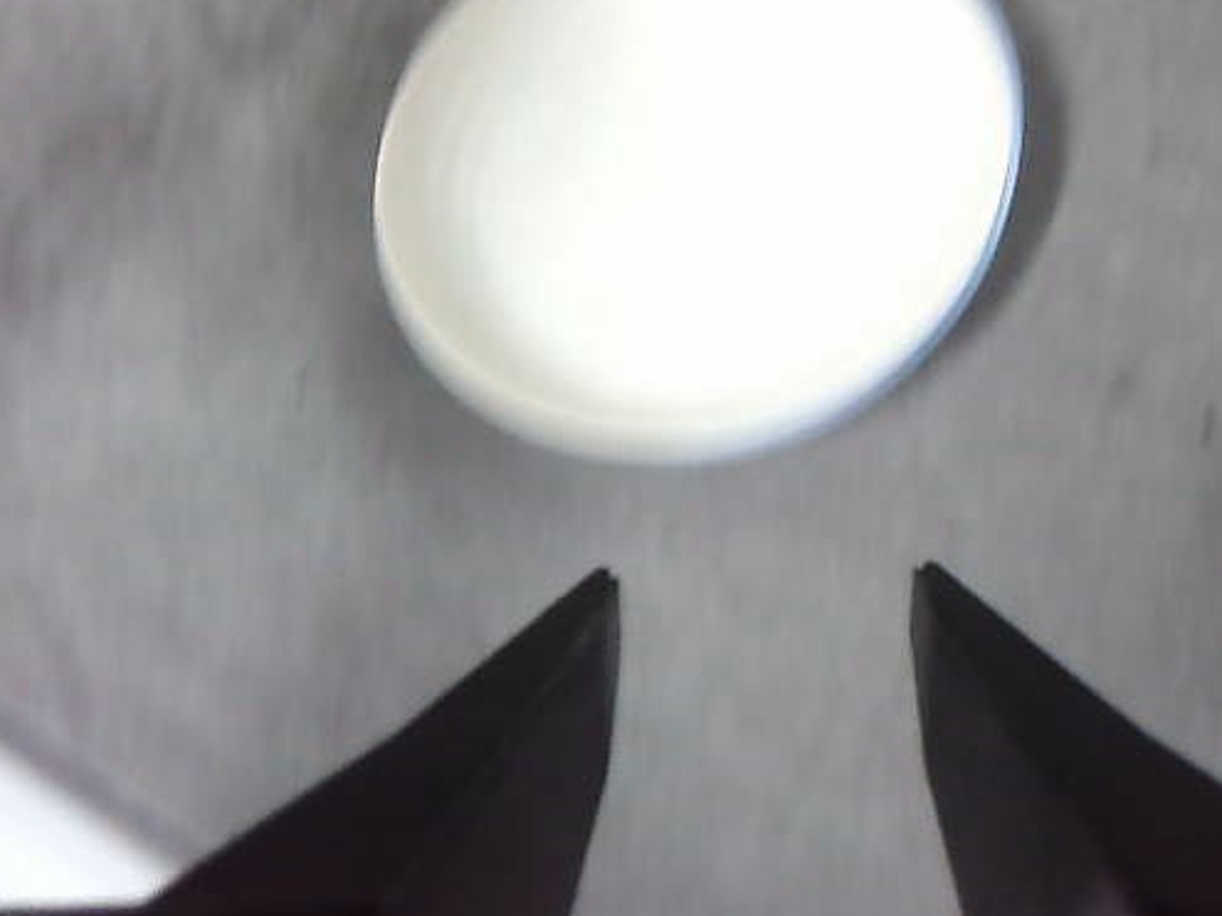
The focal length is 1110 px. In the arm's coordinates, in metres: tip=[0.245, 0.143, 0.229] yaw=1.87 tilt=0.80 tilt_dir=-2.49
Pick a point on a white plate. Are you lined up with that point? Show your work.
White plate: at (697, 156)
Going straight down, the gripper lands at: (1009, 700)
Gap right in the picture: about -0.089 m
Gap up in the picture: about 0.176 m
Picture right, in the arm's axes = (cos(yaw), sin(yaw)) = (cos(1.87), sin(1.87)) = (-0.295, 0.956)
Picture up, in the arm's axes = (-sin(yaw), cos(yaw)) = (-0.956, -0.295)
Move = gap right * picture right + gap up * picture up = -0.089 * (-0.295, 0.956) + 0.176 * (-0.956, -0.295) = (-0.142, -0.137) m
Goal = tip + move = (0.245, 0.143) + (-0.142, -0.137) = (0.103, 0.006) m
Distance to move = sqrt((-0.142)^2 + (-0.137)^2) = 0.197 m
Lined up (within 0.02 m)? 0.197 >= 0.02, so no
